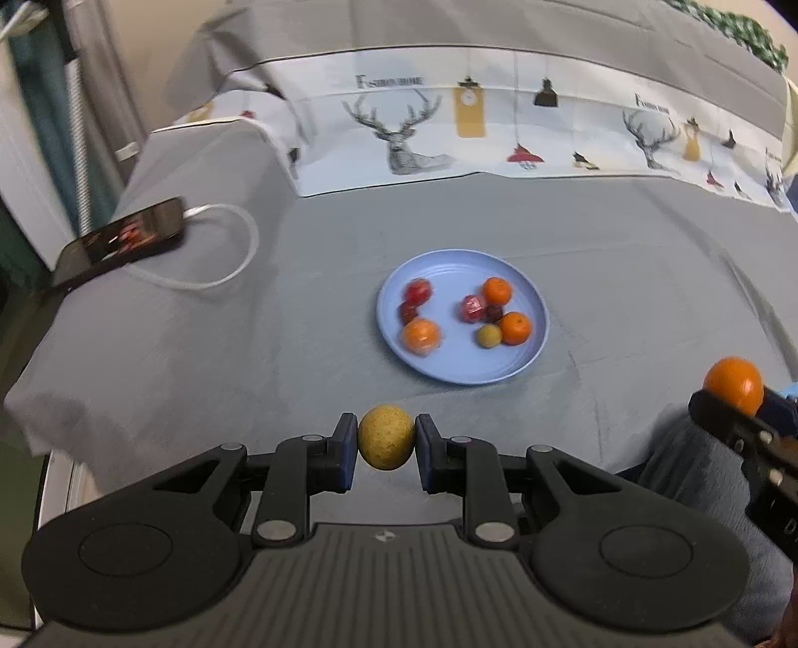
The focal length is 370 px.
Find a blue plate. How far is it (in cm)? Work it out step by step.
Pixel: (455, 273)
Opposite edges: (381, 289), (544, 343)
Size in pixels = √((544 − 381)² + (343 − 289)²) = 172 px
Actual size ≈ 20.1 cm
Distance from the camera = focal length × actual size ÷ size in pixels = 370 × 20.1 ÷ 172 = 43.2 cm
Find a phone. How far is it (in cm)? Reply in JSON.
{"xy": [153, 230], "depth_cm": 30.1}
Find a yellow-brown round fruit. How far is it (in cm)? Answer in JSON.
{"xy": [386, 432], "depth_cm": 12.6}
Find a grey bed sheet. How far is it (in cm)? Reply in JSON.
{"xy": [658, 277], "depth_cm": 46.8}
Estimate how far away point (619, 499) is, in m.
0.063
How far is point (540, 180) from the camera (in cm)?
61.5
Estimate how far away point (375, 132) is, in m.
0.644
